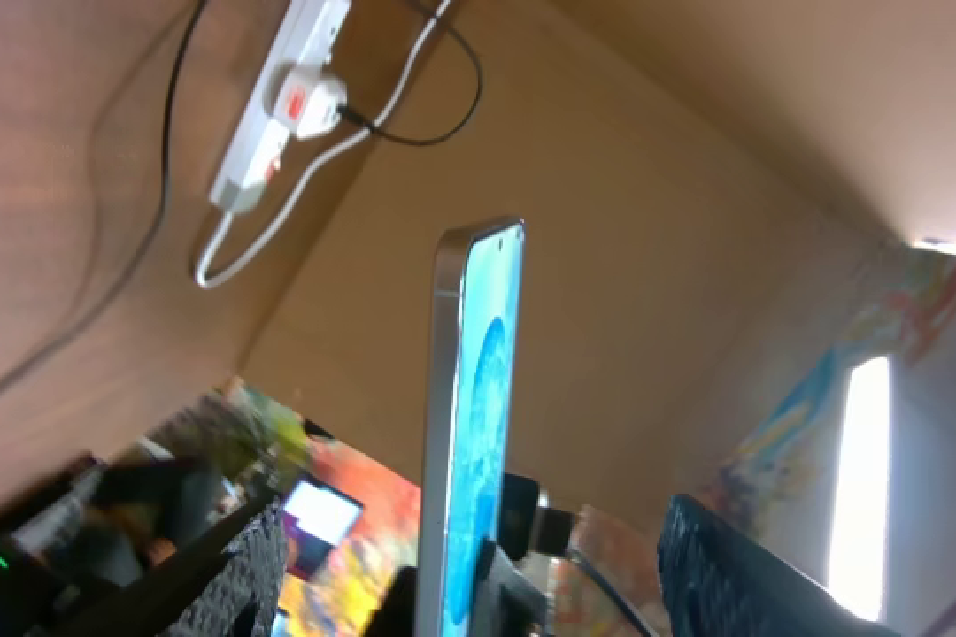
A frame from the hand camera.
**Suppose a toy car drives from the socket straight to the photo's left side. Does it have to cross the middle of the photo?**
no

**Would panning the wrist camera slightly right bring the socket nearer the image centre?**
no

**If I pad the canvas so the white plug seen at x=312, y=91 ends up centred, which side needs no padding, right or left?**
right

**If I push the white plug from its left side, will it move toward the centre or away from the centre of the photo?**
toward the centre

